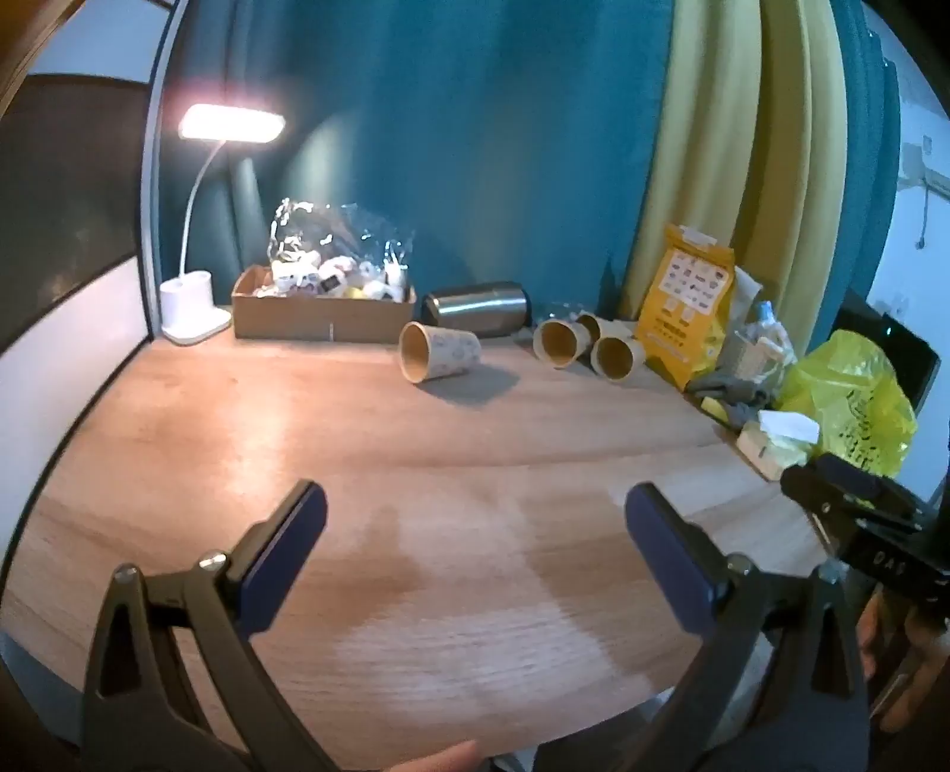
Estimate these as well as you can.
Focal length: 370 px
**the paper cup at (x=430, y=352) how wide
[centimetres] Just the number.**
5.7

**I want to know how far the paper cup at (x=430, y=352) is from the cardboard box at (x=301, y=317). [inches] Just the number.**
7.6

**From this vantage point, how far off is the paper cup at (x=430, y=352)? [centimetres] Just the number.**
39.9

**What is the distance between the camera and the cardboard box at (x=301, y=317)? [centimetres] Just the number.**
44.2

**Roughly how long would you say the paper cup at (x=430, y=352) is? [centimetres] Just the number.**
10.1

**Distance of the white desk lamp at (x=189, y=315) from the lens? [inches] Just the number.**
15.7

